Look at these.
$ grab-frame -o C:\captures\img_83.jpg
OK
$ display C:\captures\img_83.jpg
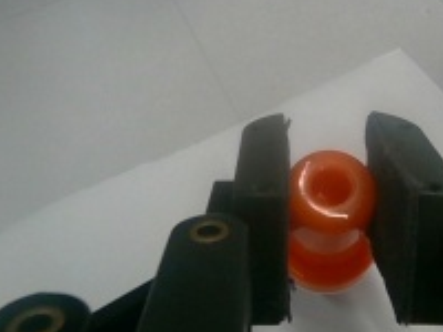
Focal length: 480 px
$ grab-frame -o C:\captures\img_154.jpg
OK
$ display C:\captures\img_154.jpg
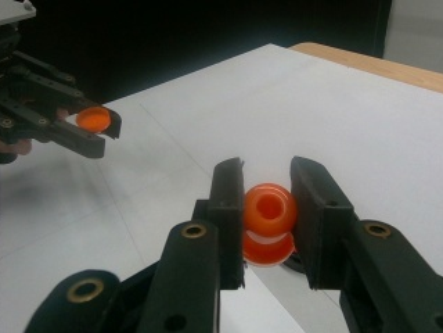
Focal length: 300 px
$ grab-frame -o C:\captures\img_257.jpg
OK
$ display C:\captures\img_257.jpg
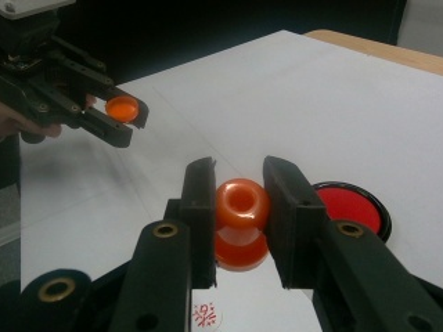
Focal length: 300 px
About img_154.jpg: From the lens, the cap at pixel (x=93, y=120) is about 26 centimetres away.
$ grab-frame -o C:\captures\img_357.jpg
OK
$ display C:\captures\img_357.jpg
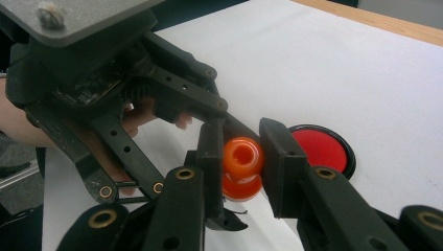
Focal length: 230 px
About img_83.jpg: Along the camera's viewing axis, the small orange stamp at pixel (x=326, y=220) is 9 centimetres out.
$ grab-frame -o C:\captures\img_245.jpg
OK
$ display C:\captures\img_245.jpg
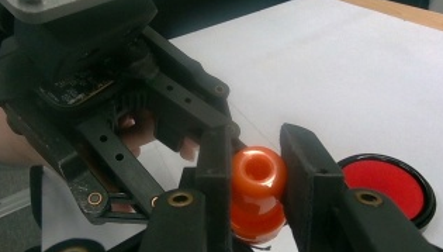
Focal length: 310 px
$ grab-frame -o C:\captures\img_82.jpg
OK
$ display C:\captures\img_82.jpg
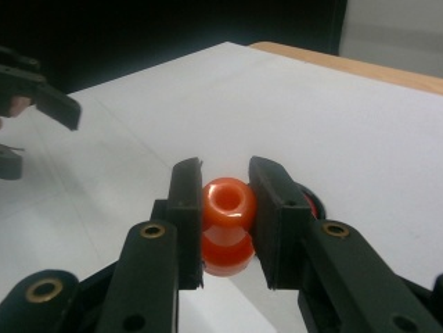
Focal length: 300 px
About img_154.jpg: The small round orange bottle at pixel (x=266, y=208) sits 9 centimetres from the camera.
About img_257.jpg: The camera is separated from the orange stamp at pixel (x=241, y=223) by 9 centimetres.
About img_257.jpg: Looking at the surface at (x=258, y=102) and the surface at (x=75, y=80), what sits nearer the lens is the surface at (x=75, y=80).
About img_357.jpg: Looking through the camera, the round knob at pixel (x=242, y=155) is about 12 centimetres away.
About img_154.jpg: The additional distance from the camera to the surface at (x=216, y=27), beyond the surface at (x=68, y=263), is 40 centimetres.
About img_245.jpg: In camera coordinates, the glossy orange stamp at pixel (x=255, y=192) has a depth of 9 centimetres.
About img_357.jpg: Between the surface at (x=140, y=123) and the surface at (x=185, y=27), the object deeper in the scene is the surface at (x=185, y=27).
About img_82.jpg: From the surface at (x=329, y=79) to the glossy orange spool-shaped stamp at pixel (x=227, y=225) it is 38 centimetres.
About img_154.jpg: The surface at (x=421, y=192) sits 24 centimetres from the camera.
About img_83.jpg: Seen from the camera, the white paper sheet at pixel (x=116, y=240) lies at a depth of 15 centimetres.
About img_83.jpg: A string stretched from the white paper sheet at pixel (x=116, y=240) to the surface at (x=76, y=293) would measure 2 centimetres.
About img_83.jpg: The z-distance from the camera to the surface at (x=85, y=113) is 18 centimetres.
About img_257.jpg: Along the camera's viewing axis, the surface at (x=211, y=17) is 66 centimetres out.
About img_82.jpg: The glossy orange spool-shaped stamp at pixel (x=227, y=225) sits 9 centimetres from the camera.
